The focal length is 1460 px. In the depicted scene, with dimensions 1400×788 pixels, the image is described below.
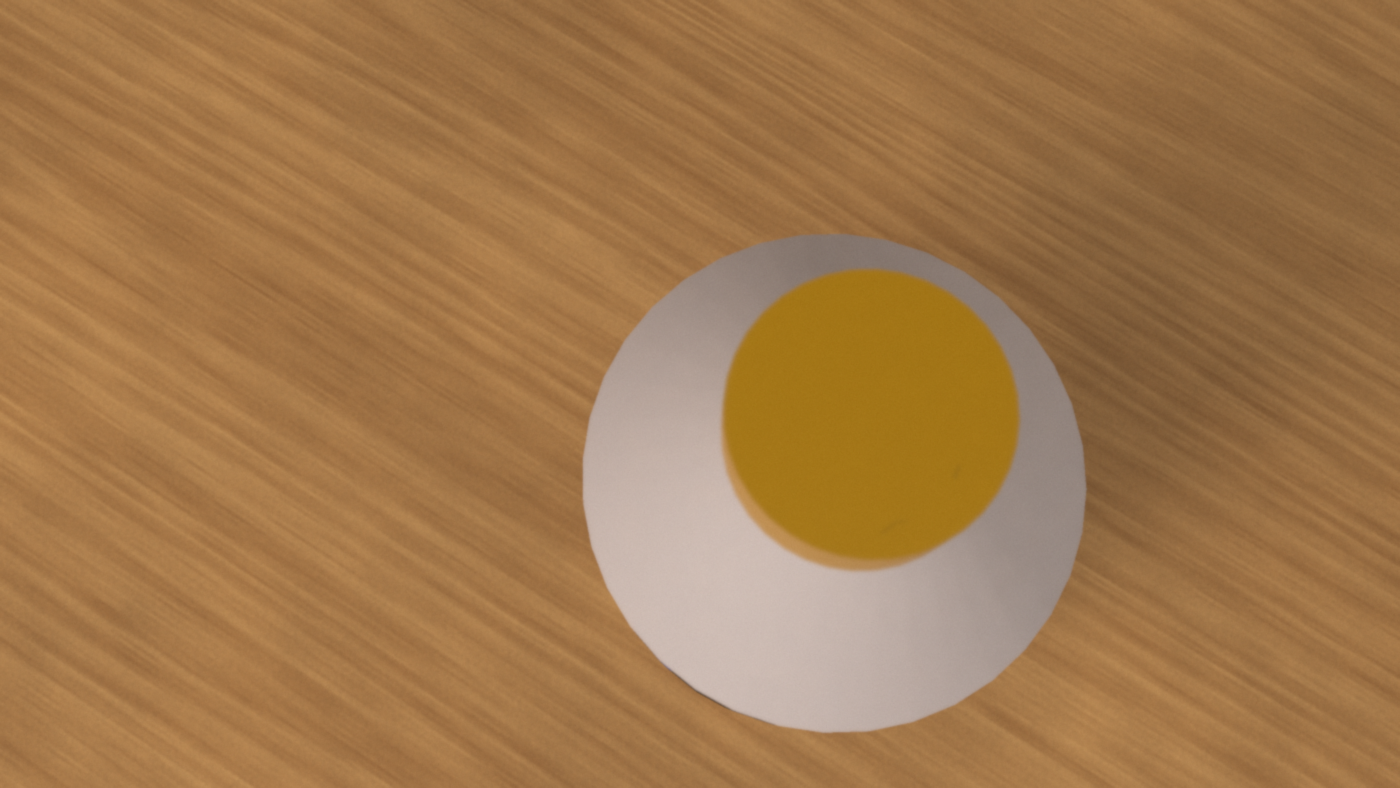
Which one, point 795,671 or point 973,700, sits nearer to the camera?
point 795,671

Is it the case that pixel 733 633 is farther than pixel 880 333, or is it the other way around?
pixel 733 633

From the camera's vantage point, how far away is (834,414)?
0.148 meters

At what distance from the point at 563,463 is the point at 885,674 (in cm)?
12.4

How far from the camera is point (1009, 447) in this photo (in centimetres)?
14.7

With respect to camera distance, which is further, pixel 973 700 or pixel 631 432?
pixel 973 700

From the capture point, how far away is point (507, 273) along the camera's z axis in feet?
0.968

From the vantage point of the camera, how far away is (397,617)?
0.922 ft

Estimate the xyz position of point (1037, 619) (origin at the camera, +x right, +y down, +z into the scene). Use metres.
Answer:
(0.042, 0.028, 0.184)

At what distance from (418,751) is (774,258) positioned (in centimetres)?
13.7

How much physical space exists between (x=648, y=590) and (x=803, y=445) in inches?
1.64

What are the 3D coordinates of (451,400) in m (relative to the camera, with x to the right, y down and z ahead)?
(-0.049, 0.001, 0.290)

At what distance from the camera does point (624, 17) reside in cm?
30.6

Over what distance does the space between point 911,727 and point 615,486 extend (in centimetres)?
11.9

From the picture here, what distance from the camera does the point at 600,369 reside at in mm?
291

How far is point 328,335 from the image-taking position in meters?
0.292

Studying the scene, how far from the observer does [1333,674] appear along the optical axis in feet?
0.914

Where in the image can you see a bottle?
(834, 483)
